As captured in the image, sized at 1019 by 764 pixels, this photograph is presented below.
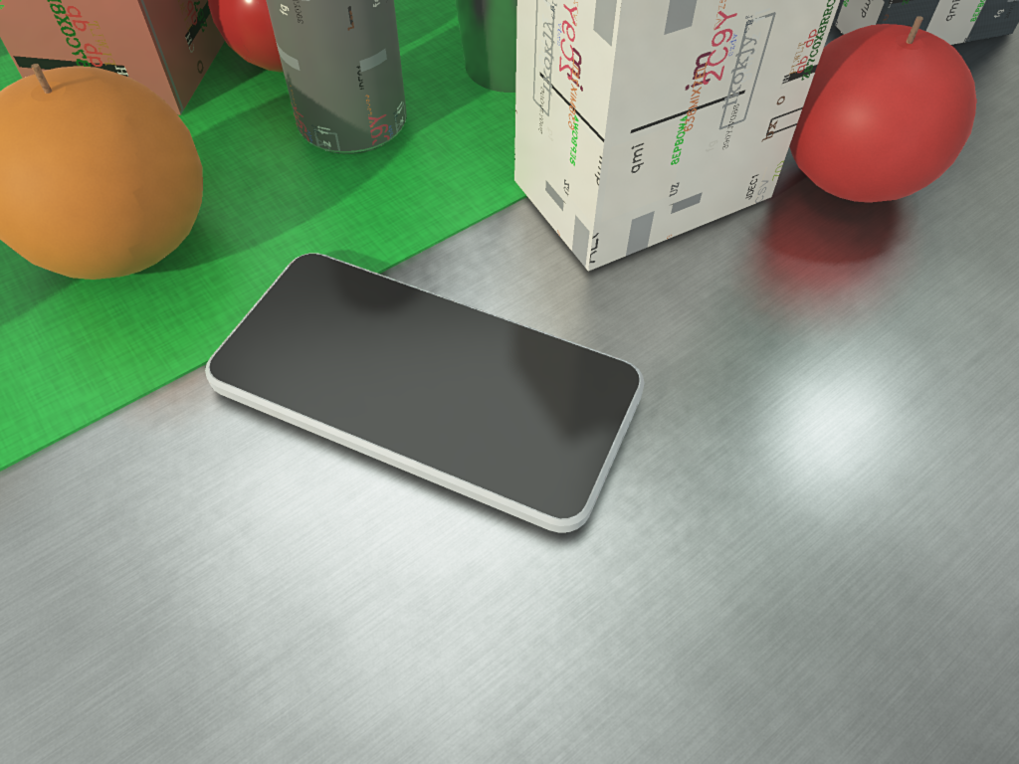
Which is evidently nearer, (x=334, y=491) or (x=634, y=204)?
(x=334, y=491)

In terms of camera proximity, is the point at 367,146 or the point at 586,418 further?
the point at 367,146

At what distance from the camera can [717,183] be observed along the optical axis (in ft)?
1.122

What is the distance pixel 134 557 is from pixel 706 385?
21.1 centimetres

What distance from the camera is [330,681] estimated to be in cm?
24.6

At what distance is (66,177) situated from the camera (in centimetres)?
28.3

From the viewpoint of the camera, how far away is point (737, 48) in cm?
28.7

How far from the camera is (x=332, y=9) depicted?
0.325 m

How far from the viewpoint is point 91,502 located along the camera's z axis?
28.1 cm

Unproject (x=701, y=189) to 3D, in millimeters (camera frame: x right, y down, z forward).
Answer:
(80, -80, 339)

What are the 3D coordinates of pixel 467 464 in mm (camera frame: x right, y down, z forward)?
(-14, 28, 280)

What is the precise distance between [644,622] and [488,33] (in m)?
0.280

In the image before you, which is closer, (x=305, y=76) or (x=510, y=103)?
(x=305, y=76)

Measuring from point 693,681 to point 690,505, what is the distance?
0.060m

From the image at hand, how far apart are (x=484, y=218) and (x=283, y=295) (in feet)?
0.315

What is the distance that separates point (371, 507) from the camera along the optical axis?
28.0 centimetres

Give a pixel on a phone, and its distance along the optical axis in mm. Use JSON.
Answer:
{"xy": [433, 388], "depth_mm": 298}

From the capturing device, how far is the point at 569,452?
283 millimetres
